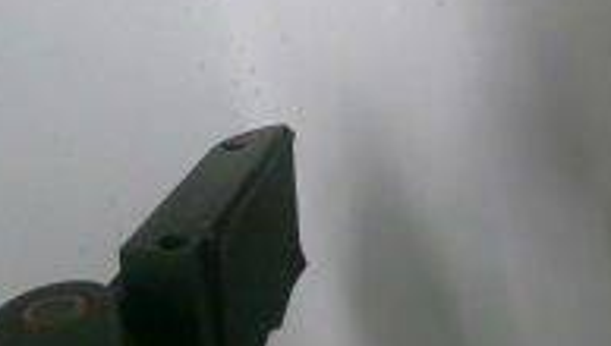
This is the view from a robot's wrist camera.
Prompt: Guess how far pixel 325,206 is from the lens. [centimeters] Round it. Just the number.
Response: 13

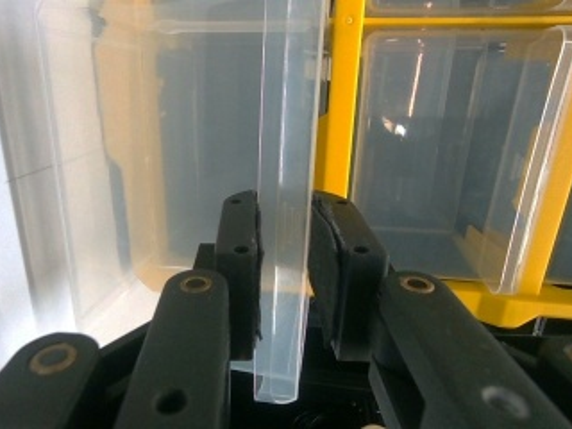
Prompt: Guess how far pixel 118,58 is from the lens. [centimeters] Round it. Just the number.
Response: 17

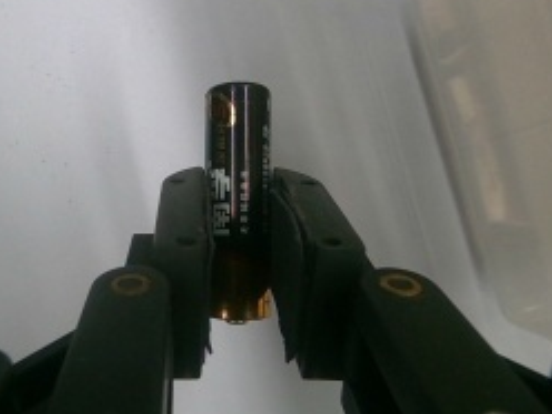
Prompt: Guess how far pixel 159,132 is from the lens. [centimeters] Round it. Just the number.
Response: 17

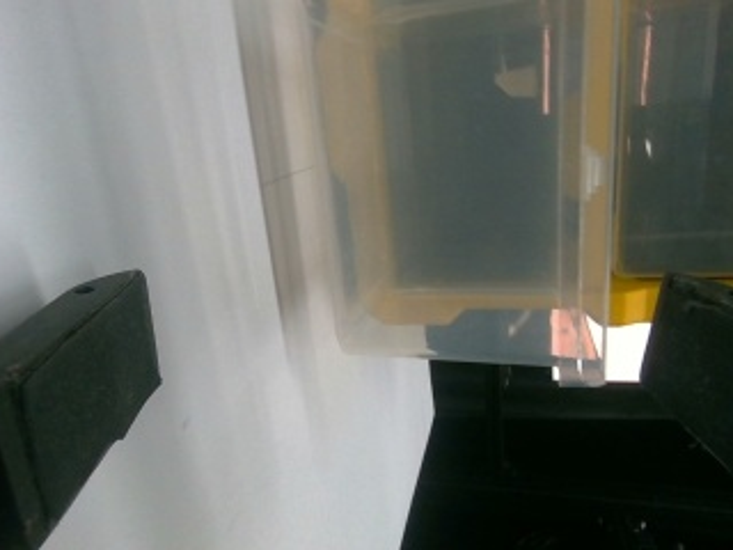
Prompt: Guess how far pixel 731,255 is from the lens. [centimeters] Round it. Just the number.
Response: 23

